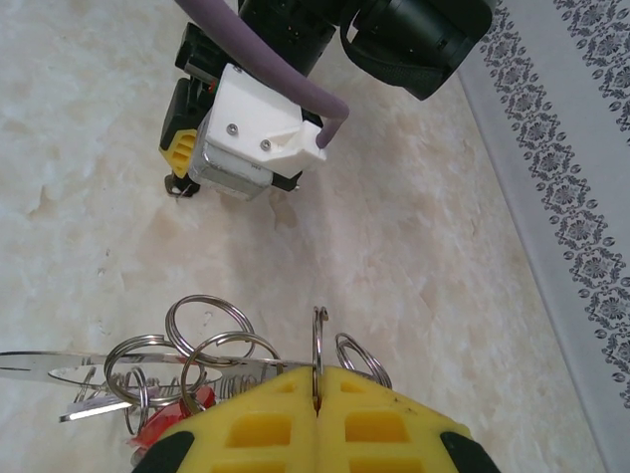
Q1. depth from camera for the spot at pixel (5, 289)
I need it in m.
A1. The depth is 0.239 meters.

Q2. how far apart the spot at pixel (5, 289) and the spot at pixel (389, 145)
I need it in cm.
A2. The distance is about 43.2 centimeters.

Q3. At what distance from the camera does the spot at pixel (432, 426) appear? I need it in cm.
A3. Close to 6.5 centimeters.

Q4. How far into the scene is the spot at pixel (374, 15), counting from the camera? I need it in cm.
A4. It's about 21.3 centimeters away.

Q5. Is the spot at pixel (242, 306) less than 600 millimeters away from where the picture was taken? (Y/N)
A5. Y

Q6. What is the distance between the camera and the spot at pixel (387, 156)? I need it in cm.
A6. Somewhere near 50.9 centimeters.

